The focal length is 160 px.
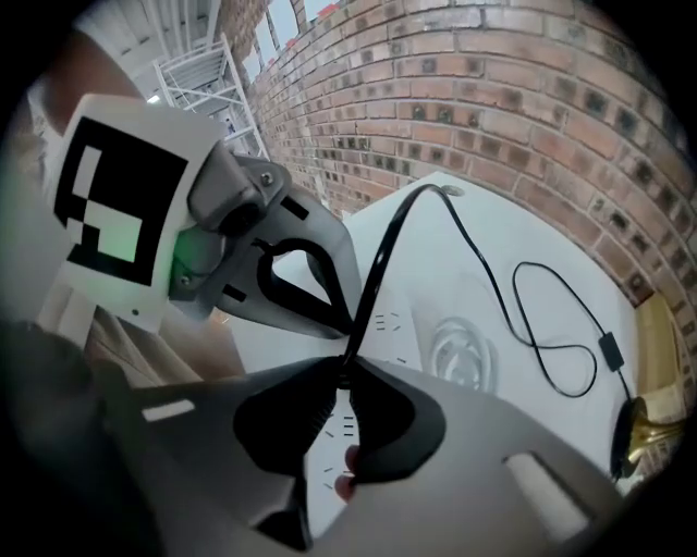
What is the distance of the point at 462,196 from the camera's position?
30.2cm

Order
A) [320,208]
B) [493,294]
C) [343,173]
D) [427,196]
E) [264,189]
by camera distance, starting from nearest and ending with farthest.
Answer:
[264,189], [320,208], [493,294], [427,196], [343,173]

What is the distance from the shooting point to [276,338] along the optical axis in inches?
7.00

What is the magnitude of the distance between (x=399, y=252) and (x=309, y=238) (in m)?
0.170

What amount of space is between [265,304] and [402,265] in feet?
0.578

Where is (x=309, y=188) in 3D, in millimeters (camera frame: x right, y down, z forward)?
(-285, -659, 1125)

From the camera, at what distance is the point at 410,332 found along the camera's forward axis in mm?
141

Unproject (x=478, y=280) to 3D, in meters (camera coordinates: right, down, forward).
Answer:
(0.172, 0.004, 0.183)

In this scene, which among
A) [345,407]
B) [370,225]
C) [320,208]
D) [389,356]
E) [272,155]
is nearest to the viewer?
[320,208]

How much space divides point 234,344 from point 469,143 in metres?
0.608

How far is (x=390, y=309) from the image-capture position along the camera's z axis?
15.4 cm

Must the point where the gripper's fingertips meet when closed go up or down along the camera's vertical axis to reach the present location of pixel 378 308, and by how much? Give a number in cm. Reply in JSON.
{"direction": "up", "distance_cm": 2.2}

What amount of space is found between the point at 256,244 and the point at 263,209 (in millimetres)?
25

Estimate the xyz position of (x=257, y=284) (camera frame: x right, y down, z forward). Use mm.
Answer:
(-53, 4, 90)

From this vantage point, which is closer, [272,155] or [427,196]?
[427,196]

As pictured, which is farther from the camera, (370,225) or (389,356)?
(370,225)

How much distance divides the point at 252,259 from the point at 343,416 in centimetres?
12.9

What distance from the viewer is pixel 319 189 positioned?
102.0cm

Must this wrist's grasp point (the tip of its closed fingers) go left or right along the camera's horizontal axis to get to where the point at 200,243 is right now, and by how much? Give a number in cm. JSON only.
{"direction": "left", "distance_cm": 5.9}

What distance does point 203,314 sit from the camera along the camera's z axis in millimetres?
73

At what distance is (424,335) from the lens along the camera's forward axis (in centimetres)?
15.6

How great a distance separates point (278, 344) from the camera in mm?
173

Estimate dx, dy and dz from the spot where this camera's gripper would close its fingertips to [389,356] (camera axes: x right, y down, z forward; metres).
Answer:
(0.043, 0.016, 0.027)

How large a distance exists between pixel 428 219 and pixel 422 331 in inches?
8.06

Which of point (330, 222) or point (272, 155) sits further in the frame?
point (272, 155)

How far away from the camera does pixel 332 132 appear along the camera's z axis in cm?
58.9

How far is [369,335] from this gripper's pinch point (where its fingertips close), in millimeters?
45
